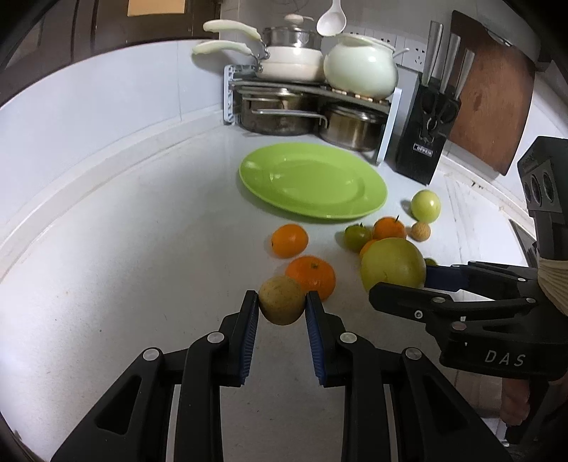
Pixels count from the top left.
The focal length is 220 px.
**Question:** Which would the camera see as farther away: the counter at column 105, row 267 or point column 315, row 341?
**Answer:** the counter at column 105, row 267

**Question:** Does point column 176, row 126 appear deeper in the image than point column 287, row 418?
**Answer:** yes

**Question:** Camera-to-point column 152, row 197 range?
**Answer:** 0.267 m

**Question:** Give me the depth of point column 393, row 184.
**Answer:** 0.348 m

